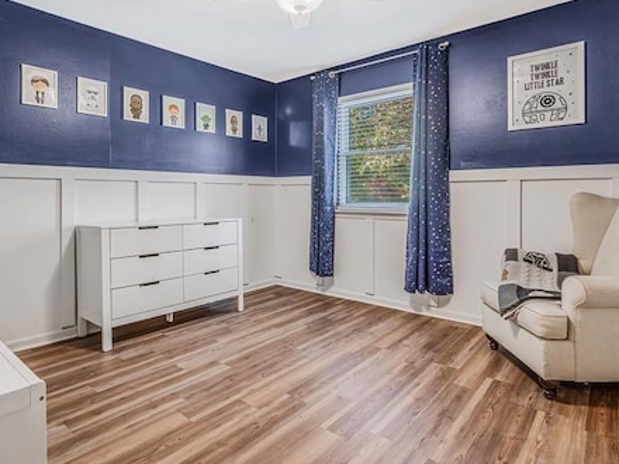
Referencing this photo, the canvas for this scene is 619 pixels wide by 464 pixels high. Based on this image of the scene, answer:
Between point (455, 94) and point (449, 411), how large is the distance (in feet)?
8.02

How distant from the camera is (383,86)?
3681mm

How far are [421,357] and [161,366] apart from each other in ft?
5.40

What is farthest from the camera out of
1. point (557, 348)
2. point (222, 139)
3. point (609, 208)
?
point (222, 139)

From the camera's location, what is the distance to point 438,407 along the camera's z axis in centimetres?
203

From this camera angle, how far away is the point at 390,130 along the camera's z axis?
12.3 feet

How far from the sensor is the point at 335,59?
12.3 feet

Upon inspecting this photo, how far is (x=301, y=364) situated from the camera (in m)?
2.45

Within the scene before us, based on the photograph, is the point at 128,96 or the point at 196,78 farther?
the point at 196,78

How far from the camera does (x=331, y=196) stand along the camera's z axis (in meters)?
3.98

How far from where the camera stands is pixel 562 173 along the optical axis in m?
2.90

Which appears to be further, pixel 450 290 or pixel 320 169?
pixel 320 169

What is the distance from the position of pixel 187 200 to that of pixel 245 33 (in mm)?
1556

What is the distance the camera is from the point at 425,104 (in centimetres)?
332

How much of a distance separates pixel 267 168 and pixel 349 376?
8.99 ft

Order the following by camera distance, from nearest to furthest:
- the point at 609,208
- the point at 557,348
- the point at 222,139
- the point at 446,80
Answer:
the point at 557,348 → the point at 609,208 → the point at 446,80 → the point at 222,139

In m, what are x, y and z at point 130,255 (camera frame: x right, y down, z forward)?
(-1.28, 0.16, 2.64)

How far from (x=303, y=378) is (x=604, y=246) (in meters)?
1.99

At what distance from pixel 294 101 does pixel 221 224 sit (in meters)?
1.84

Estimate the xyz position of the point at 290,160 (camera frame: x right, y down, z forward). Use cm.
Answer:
(-24, -82, 440)

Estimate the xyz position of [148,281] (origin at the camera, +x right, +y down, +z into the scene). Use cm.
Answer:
(-120, 36, 277)

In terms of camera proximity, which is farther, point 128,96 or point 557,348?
point 128,96

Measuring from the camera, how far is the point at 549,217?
9.75 ft
